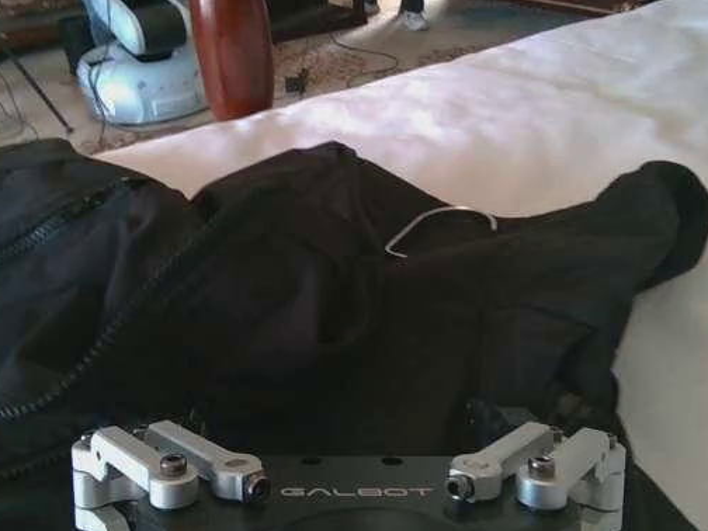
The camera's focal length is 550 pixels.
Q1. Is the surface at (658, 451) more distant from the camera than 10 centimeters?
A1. Yes

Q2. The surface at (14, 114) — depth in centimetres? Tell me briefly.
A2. About 237.7 centimeters.

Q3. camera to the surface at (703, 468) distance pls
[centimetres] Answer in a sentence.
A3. I'd estimate 23.5 centimeters.

